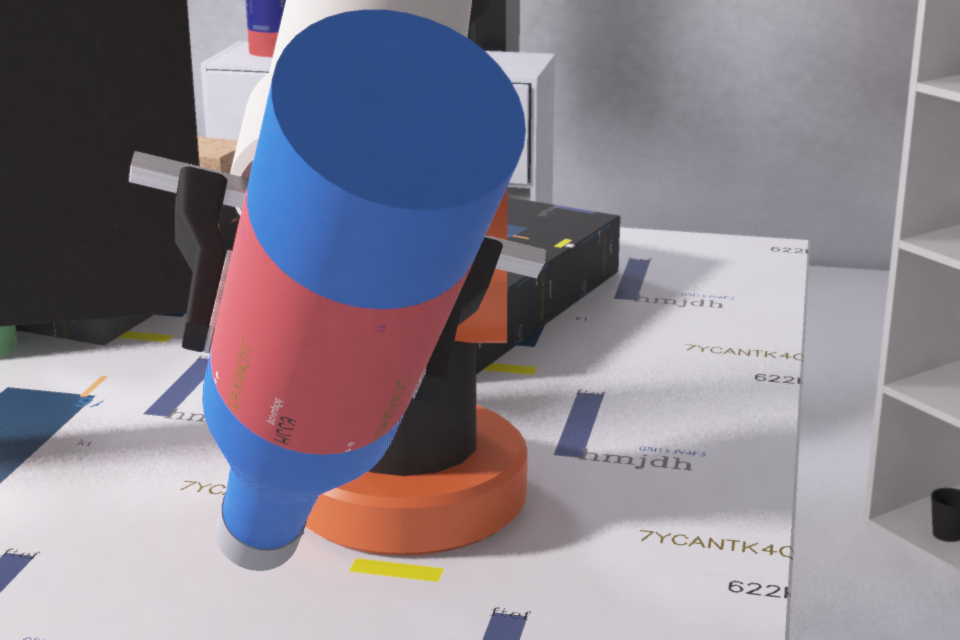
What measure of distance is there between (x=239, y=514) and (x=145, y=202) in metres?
0.436

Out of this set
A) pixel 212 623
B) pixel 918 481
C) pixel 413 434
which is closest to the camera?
pixel 212 623

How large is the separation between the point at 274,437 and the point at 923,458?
8.138 ft

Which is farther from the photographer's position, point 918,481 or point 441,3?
point 918,481

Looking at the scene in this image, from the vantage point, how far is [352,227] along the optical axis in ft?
1.095

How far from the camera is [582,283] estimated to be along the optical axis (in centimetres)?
114.3

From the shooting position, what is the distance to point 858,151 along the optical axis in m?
3.838

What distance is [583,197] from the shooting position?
4.034 metres

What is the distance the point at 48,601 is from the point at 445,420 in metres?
0.224

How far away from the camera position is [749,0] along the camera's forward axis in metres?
3.754

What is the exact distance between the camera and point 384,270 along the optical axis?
34.6 cm

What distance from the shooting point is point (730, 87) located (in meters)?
3.844

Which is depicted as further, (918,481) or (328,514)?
(918,481)

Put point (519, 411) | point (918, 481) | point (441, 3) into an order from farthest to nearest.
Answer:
point (918, 481) > point (519, 411) > point (441, 3)

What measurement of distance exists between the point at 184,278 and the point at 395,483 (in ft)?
0.685

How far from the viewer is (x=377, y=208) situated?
32.7 cm

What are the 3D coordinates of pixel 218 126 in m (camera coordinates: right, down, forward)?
(-0.423, -0.313, 2.408)

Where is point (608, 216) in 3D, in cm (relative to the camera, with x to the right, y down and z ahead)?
(10.2, -8.2, 118.1)

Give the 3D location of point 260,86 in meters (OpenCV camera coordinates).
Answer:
(-0.069, -0.073, 0.469)

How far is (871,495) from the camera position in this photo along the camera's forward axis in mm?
2675

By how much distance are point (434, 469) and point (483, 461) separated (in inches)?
1.18

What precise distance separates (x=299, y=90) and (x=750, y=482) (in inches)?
23.23
